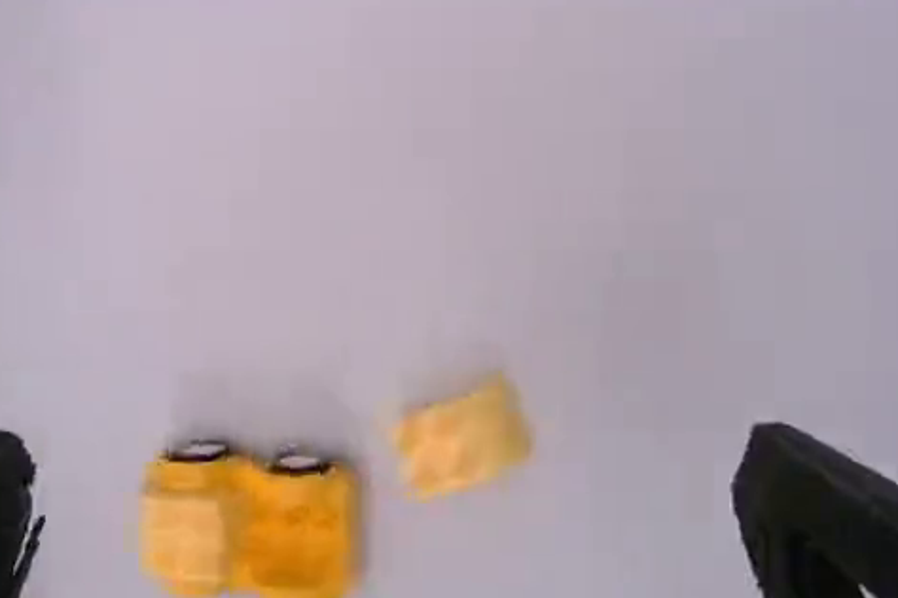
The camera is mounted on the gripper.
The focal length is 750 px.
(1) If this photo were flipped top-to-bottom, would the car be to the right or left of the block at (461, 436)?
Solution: left
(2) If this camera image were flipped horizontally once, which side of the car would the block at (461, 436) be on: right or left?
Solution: left
